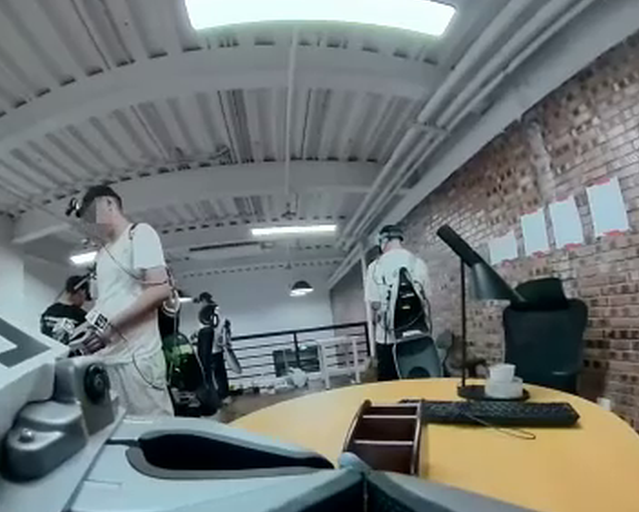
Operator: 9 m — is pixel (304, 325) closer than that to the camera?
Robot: yes
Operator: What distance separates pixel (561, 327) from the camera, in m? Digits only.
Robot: 1.08
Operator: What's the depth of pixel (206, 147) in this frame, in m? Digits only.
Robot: 3.13
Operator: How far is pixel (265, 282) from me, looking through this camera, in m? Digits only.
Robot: 5.16
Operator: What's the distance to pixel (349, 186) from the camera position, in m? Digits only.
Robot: 3.57
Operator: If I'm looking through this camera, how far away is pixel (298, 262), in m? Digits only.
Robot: 5.22
